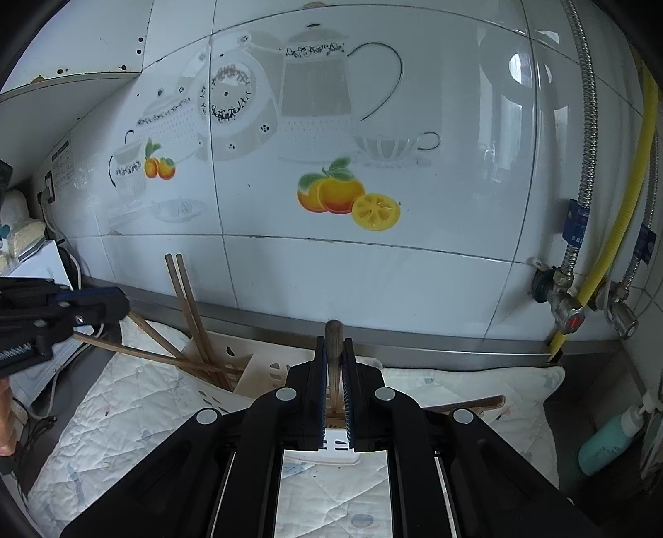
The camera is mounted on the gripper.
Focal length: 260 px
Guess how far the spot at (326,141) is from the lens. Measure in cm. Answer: 20.8 centimeters.
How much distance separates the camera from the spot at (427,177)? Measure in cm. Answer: 20.6 centimeters.
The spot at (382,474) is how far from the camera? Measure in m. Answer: 0.236 meters.
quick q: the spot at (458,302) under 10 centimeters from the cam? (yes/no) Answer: No.
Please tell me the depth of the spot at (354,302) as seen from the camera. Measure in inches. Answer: 11.5 inches.
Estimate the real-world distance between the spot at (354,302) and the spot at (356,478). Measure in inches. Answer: 8.5 inches.
